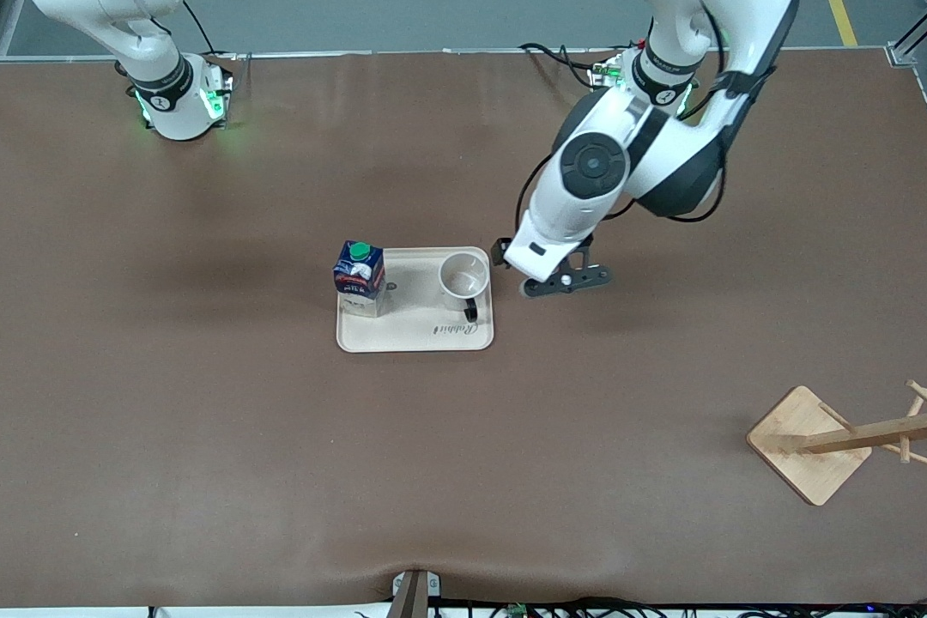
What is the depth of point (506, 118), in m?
1.287
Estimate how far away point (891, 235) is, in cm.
117.5
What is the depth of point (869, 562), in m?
0.953
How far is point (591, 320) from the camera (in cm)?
111.3
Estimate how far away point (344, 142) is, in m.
1.273
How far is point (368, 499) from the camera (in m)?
1.008
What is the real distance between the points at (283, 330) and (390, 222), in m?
0.319
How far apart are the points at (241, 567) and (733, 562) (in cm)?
83.8
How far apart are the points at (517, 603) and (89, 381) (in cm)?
88.5
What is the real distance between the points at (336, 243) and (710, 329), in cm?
76.5
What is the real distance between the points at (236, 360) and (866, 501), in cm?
116.2
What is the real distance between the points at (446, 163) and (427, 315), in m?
0.352
